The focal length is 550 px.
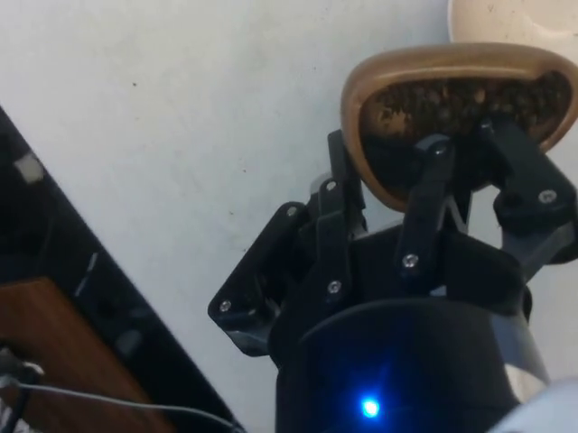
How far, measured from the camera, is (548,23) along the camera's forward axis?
1.066 feet

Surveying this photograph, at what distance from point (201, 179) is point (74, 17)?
165 mm

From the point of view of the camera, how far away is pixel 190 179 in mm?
509

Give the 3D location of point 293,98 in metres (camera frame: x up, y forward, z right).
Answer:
(0.098, 0.422, 0.002)

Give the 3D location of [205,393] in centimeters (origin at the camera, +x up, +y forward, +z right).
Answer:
(-24.9, 81.7, -12.7)

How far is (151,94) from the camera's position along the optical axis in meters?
0.47

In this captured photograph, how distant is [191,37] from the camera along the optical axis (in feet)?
1.38

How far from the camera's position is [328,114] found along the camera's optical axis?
0.42m

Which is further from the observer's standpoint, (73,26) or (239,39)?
(73,26)

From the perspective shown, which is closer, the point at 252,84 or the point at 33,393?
the point at 252,84

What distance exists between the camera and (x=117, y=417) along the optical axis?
0.94m

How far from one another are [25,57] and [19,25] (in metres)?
0.03

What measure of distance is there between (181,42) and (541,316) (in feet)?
1.21

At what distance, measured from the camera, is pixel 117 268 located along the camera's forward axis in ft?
2.08

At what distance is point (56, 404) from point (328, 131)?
2.689 ft

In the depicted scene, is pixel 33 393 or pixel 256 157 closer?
pixel 256 157

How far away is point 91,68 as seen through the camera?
1.539 feet

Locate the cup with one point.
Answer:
(452, 81)
